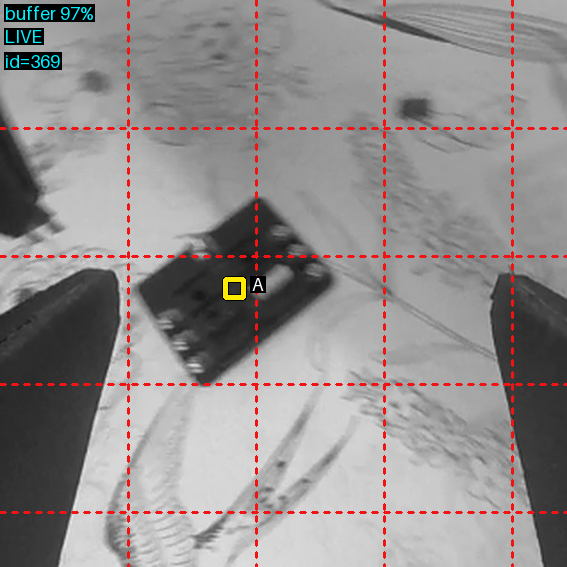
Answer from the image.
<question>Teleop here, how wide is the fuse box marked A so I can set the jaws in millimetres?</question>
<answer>Side to side, the width of the fuse box marked A is about 86 mm.</answer>
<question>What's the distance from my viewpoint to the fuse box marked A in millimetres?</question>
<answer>Measured from the camera, the fuse box marked A is 351 mm away.</answer>
